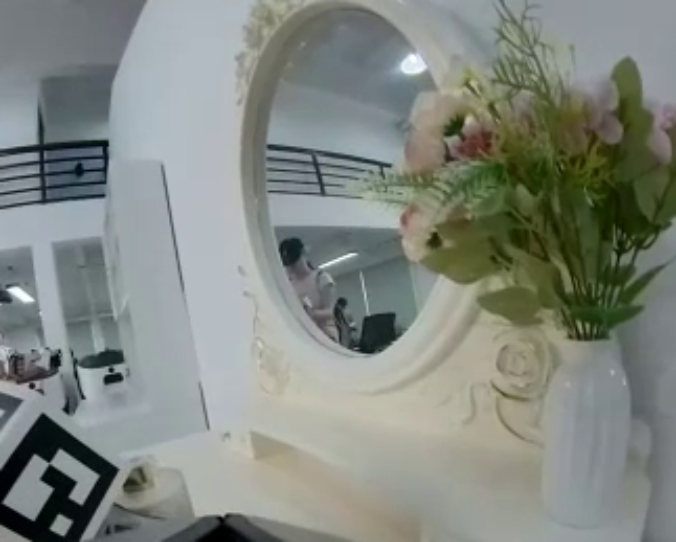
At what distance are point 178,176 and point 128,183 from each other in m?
0.299

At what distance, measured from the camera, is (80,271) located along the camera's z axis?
2850mm

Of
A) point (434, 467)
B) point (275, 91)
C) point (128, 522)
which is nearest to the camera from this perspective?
point (128, 522)

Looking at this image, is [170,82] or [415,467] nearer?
[415,467]

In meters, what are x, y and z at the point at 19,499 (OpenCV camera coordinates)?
(-0.125, 0.088, 0.060)

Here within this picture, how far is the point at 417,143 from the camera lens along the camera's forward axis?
0.724 feet

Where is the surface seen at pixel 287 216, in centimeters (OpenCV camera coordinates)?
(-9.5, -10.9, 63.6)

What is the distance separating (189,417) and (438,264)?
1.281 meters

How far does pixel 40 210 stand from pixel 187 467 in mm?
3598

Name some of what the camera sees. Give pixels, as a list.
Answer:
- oval mirror (356, 185)

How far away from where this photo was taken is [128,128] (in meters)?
1.994

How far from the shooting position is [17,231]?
225.8cm

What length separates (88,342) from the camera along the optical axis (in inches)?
106.78

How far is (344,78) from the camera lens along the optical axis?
0.500 metres

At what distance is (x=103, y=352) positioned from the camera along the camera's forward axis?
6.633ft

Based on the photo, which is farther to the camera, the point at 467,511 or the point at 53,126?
the point at 53,126

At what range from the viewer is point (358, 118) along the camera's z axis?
490 millimetres

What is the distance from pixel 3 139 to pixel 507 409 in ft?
15.964
